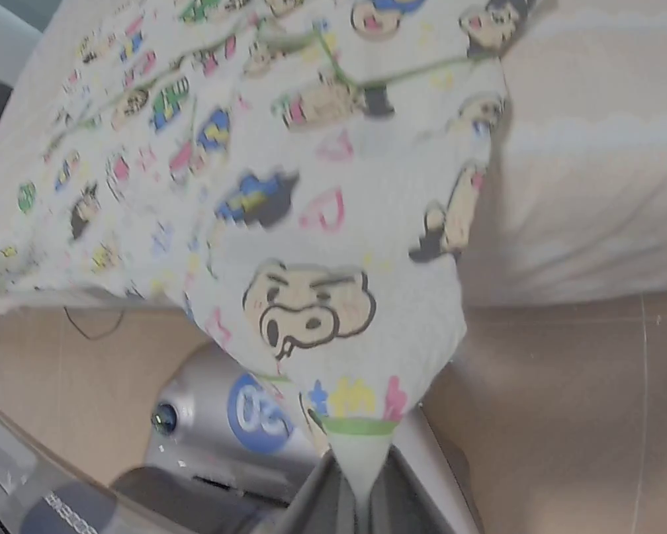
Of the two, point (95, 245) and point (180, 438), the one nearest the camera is point (95, 245).
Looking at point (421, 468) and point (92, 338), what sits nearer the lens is point (421, 468).
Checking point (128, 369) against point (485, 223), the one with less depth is point (485, 223).
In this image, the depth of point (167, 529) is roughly 16.8 cm.
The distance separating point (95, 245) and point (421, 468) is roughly 39.2 cm.
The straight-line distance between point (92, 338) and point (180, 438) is 77.8 cm.
